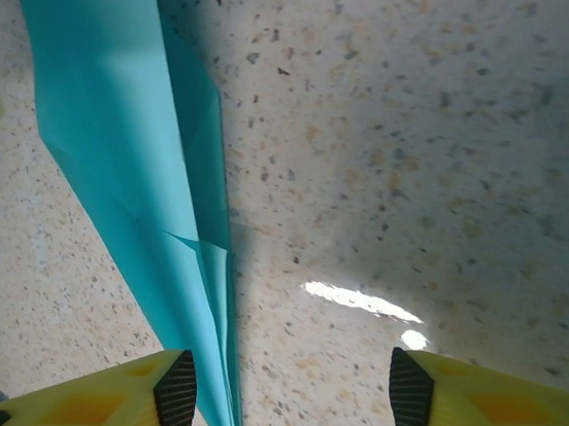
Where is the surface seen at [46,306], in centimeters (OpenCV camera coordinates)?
(-14.3, 5.6, 24.0)

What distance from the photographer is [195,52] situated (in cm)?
13.2

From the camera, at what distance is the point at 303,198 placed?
11.7 centimetres

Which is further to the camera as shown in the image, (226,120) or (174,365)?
(226,120)

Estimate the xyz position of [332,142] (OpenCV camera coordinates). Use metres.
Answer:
(0.013, -0.019, 0.108)

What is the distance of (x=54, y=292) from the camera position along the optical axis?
0.757 ft

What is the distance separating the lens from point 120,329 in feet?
0.635

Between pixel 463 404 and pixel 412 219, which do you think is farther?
pixel 412 219

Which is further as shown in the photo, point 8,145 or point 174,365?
point 8,145

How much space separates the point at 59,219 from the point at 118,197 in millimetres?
93

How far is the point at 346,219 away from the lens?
0.110 m

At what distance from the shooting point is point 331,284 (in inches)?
4.58

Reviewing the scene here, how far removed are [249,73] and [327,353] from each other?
0.287 feet

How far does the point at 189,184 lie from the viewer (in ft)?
0.412

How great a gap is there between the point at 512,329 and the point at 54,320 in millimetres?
243

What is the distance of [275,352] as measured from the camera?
13.4 cm

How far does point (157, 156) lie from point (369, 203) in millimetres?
65

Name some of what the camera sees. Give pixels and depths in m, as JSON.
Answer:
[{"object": "plane", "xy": [121, 154], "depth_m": 0.133}]
